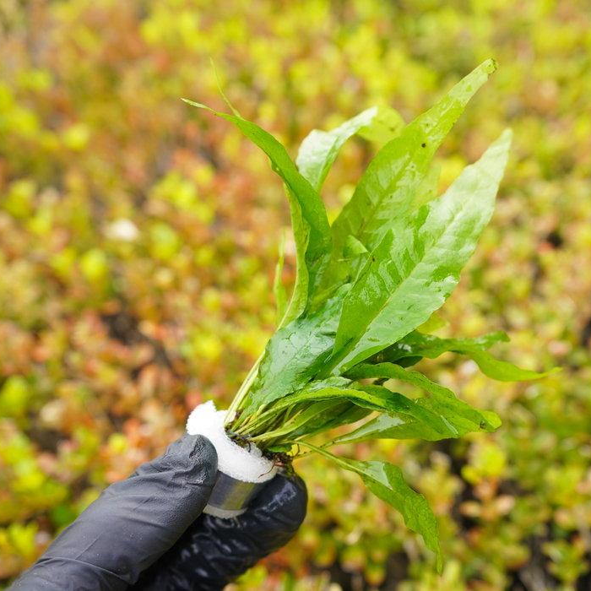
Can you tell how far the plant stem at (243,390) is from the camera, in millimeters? 217
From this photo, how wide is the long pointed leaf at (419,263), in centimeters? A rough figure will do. 3
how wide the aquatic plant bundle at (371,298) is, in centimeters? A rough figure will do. 10
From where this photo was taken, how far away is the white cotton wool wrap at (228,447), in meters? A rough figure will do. 0.21
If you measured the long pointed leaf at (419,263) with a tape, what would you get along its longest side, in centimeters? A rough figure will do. 10
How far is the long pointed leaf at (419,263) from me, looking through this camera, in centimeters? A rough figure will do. 19
